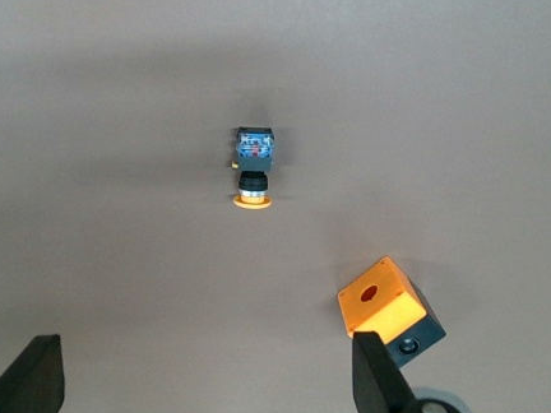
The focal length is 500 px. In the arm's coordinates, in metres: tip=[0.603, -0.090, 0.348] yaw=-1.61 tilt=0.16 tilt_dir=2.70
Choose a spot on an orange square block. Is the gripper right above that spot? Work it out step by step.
Orange square block: at (380, 301)
Spot straight below the gripper: (247, 135)
Gap right in the picture ~ 0.130 m
Gap up in the picture ~ -0.159 m
Picture right, in the arm's axes = (cos(yaw), sin(yaw)) = (cos(-1.61), sin(-1.61)) = (-0.039, -0.999)
Picture up, in the arm's axes = (-sin(yaw), cos(yaw)) = (0.999, -0.039)
Move = gap right * picture right + gap up * picture up = 0.130 * (-0.039, -0.999) + (-0.159) * (0.999, -0.039) = (-0.164, -0.124) m
Goal = tip + move = (0.603, -0.090) + (-0.164, -0.124) = (0.439, -0.214) m
Distance to move = sqrt((-0.164)**2 + (-0.124)**2) = 0.206 m
Lined up (within 0.02 m)? 0.206 >= 0.02, so no
